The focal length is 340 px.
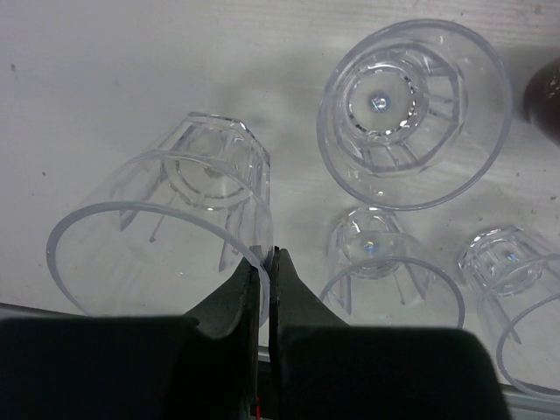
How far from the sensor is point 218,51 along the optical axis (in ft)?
0.752

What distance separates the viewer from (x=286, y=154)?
0.253 meters

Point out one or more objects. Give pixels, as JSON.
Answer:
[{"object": "clear tumbler", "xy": [167, 220]}]

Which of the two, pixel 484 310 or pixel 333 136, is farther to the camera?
pixel 484 310

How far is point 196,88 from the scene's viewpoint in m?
0.241

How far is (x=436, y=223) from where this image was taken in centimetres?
26.3

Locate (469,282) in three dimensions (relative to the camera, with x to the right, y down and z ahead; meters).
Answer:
(0.152, 0.058, 0.281)

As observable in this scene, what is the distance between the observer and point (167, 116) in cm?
25.1

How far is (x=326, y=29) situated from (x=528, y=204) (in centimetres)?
19.2

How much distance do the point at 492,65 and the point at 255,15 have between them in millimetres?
155

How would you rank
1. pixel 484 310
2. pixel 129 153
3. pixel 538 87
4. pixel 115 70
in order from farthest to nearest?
pixel 484 310 > pixel 129 153 > pixel 115 70 > pixel 538 87

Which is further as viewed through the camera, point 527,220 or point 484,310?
point 484,310

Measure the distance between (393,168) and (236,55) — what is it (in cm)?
13.5

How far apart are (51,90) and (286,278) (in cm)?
25.4

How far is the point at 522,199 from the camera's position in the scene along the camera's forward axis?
0.249 metres

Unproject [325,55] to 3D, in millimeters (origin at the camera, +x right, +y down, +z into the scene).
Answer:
(27, -103, 223)

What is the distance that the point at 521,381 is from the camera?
1.045 ft

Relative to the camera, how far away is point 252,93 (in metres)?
0.238
